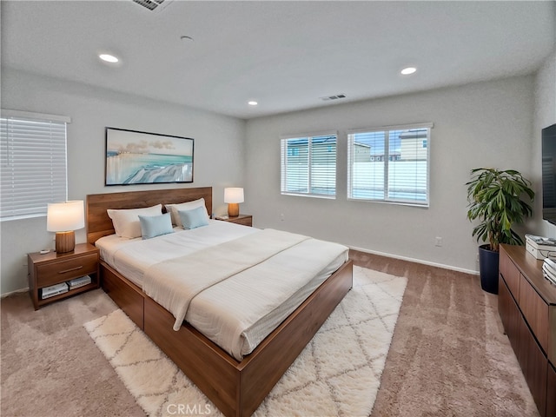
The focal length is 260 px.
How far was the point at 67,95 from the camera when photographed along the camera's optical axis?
124 inches

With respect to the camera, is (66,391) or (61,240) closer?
(66,391)

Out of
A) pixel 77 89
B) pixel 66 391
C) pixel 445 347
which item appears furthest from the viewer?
pixel 77 89

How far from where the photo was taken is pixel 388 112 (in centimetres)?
399

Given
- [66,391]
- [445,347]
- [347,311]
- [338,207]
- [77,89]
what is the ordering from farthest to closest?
[338,207]
[77,89]
[347,311]
[445,347]
[66,391]

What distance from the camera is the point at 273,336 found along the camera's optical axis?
166 centimetres

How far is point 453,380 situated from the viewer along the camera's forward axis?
5.85 feet

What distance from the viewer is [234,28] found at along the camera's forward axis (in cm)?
205

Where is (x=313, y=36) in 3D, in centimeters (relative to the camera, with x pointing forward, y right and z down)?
(219, 30, -147)

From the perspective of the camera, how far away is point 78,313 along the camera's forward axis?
2.59 m

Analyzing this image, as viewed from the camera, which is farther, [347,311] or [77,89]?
[77,89]

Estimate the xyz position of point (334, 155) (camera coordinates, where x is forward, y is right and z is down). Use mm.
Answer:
(4660, 1021, -958)

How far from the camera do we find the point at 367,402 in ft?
5.24

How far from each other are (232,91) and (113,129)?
1.75 m

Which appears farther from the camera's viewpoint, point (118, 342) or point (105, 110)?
point (105, 110)

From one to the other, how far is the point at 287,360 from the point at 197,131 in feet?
13.4

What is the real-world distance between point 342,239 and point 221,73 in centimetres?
330

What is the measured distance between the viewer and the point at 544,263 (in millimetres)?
1690

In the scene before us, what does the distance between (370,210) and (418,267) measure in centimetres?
112

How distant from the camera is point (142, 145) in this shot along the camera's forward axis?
3.91 meters

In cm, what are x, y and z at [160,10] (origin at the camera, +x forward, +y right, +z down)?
(183, -84, -141)

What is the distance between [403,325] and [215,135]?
4.38m

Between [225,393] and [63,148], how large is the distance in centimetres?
342
